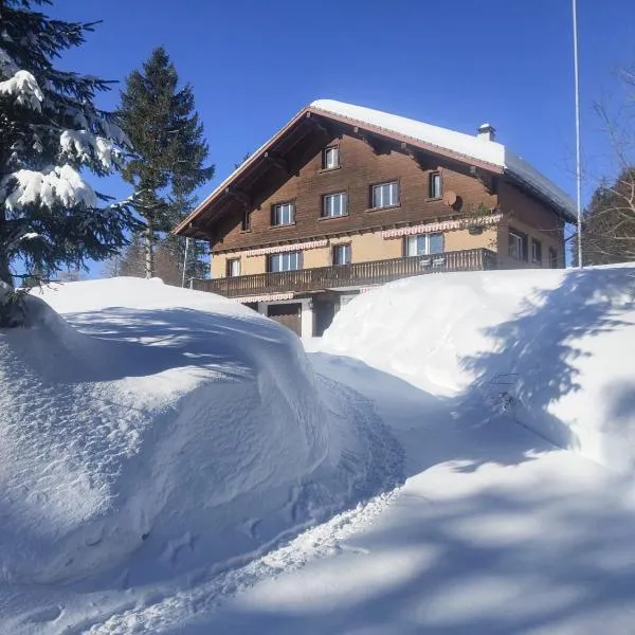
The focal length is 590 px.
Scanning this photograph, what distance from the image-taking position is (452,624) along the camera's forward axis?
3936 mm

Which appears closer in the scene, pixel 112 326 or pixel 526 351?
pixel 112 326

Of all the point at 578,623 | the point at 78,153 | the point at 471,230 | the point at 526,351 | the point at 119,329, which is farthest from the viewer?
the point at 471,230

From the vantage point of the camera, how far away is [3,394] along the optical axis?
538cm

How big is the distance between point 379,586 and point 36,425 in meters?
3.19

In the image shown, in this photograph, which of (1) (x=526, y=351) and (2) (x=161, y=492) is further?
(1) (x=526, y=351)

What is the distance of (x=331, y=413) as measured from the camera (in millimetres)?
9273

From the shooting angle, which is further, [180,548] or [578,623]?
[180,548]

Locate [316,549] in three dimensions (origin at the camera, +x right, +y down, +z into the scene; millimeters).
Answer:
(-5, 1989, 5070)

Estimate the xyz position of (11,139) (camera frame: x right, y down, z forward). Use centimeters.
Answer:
(-339, -197, 655)

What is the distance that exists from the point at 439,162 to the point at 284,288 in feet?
27.2

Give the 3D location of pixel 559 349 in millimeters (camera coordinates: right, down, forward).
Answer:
(3857, 515, 9445)

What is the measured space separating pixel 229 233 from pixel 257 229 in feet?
6.19

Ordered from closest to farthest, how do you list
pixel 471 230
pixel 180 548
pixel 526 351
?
1. pixel 180 548
2. pixel 526 351
3. pixel 471 230

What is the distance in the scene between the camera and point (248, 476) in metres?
5.89

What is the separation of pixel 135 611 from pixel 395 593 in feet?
6.04

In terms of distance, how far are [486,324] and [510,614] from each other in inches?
359

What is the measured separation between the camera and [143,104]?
96.9ft

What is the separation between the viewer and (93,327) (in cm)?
818

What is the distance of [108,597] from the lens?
13.5 ft

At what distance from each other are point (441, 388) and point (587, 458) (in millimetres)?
4540

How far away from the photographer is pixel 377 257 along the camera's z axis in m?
25.4

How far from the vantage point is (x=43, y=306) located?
673cm
